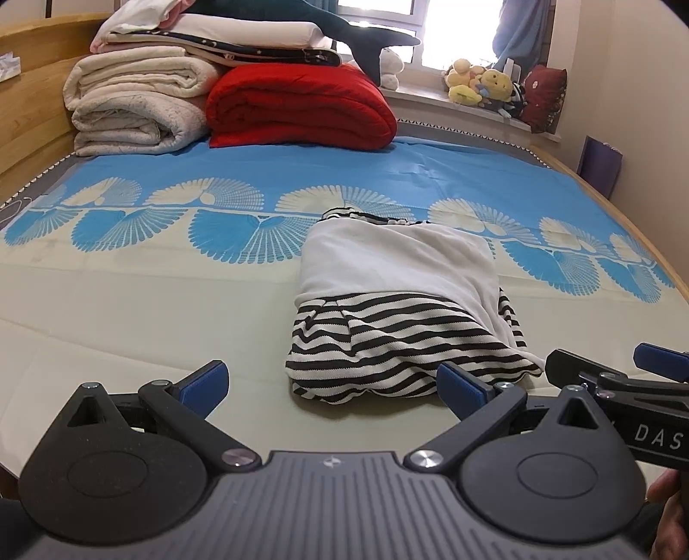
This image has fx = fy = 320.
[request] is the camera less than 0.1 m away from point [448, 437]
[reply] yep
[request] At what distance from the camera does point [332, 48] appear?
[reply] ~0.90 m
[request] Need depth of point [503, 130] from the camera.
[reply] ~1.31 m
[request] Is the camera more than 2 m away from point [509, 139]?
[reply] nope
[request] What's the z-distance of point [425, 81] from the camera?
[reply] ~1.59 m
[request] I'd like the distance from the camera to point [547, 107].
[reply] ~1.16 m
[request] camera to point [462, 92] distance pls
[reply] ~1.23 m
